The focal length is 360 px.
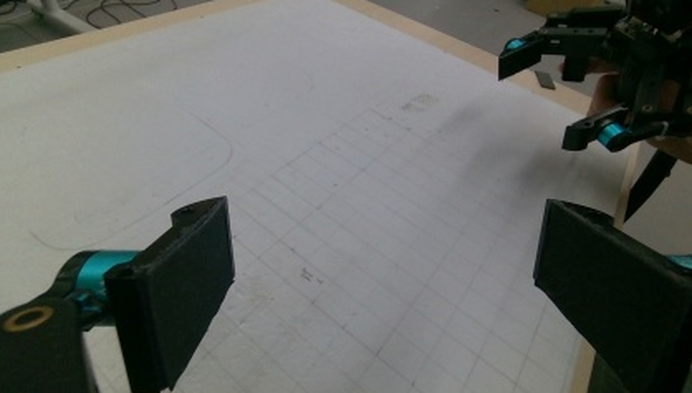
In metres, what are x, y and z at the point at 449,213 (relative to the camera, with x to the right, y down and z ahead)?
(0.083, 0.013, 0.286)

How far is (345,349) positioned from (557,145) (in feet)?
1.03

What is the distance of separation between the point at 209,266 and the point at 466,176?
0.905ft

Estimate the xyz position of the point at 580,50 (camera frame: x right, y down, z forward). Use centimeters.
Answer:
(20.0, -12.4, 30.3)

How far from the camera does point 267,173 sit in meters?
0.29

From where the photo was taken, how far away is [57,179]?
252 mm

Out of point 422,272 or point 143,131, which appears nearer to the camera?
point 422,272

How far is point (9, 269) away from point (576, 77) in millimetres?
452

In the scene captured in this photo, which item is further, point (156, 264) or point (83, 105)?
point (83, 105)

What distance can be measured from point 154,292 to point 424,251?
0.22m

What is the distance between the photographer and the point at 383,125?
1.158ft

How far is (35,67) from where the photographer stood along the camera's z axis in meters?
0.34

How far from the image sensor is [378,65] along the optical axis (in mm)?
433

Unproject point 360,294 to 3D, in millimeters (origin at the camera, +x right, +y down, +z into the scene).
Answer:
(9, 62, 228)

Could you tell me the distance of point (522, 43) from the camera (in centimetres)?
31.9

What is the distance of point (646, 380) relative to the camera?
0.202 feet

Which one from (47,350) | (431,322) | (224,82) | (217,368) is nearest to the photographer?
(47,350)

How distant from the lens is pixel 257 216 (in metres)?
0.26

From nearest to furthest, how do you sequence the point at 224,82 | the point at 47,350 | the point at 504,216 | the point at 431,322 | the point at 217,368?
the point at 47,350, the point at 217,368, the point at 431,322, the point at 504,216, the point at 224,82

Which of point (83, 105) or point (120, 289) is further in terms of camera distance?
point (83, 105)

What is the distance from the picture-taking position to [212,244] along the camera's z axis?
0.280ft

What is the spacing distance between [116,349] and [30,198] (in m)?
0.13

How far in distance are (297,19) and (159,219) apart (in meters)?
0.36
